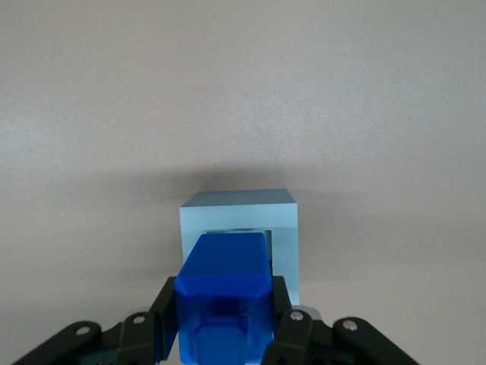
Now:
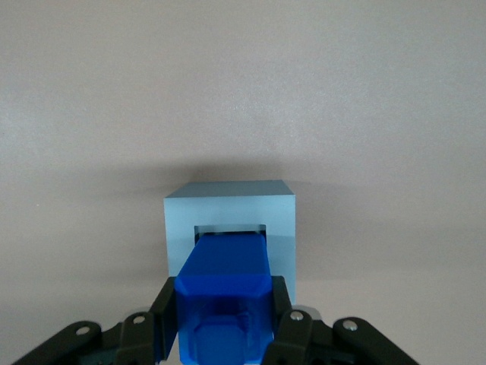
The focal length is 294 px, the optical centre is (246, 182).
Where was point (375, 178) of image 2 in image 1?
[372, 186]
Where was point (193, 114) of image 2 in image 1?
[203, 129]
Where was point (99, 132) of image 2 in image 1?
[117, 147]
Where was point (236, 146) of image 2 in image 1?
[243, 158]
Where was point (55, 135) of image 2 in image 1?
[78, 150]
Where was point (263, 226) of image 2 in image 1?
[269, 231]
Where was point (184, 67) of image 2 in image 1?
[194, 86]
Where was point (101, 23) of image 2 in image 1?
[119, 48]
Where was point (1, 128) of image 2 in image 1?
[30, 145]
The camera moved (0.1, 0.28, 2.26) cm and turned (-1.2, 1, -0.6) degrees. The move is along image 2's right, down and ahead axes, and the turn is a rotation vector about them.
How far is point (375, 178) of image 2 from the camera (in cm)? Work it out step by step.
Match in image 1: (372, 186)
Lens distortion: small
With the camera's turn undone = (372, 186) rotated by (1.2, -1, 0.6) degrees = (366, 181)
Shift in x = 366 − 375 = -9 px, too small to triangulate
Depth ≈ 27.5 cm
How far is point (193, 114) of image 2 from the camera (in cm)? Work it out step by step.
Match in image 1: (203, 129)
Lens distortion: small
With the camera's turn undone = (203, 129) rotated by (1.2, -1, 0.6) degrees = (198, 122)
Shift in y = 122 − 114 = 8 px, too small to triangulate
Depth ≈ 26.9 cm
